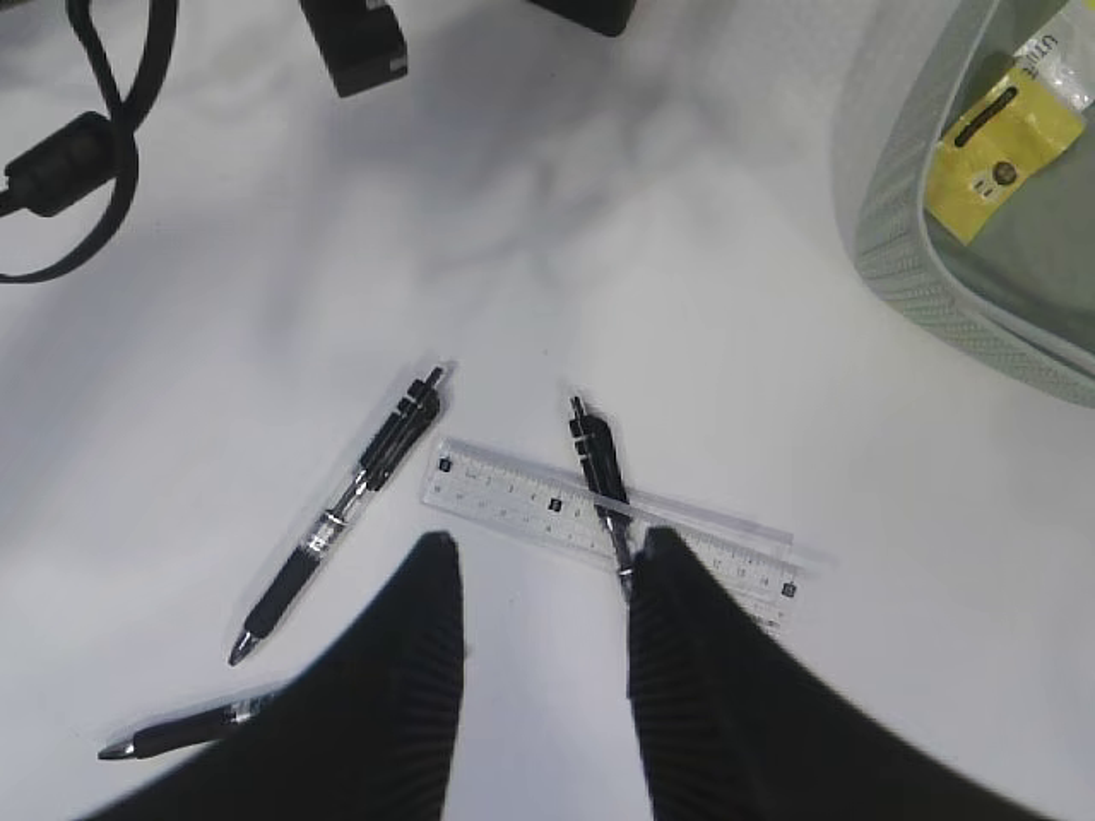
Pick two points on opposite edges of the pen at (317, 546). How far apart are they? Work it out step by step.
Physical span ≈ 14.6 cm
Edges: (232, 664), (443, 375)
Span in pixels = √((443 - 232)² + (664 - 375)²) = 358 px
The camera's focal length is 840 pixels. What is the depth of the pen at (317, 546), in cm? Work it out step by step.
Distance from the camera = focal length × physical span / span in pixels = 840 × 14.6 / 358 = 34.3 cm
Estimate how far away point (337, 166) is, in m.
0.36
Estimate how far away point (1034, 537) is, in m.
0.36
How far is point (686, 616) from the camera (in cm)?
9.2
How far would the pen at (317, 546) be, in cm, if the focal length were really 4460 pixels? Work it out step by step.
Distance from the camera = focal length × physical span / span in pixels = 4460 × 14.6 / 358 = 181.9 cm
